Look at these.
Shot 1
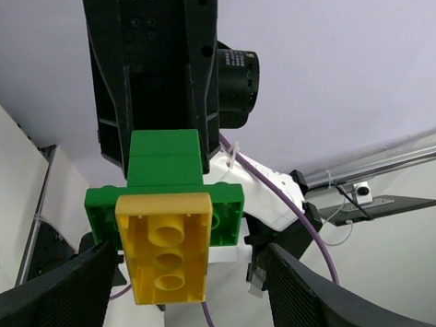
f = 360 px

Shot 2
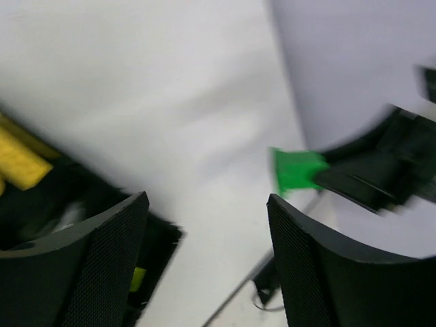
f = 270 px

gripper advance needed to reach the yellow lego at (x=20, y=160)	108 mm
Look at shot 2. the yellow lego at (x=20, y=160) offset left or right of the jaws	left by 215 mm
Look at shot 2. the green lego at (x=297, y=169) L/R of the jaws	right
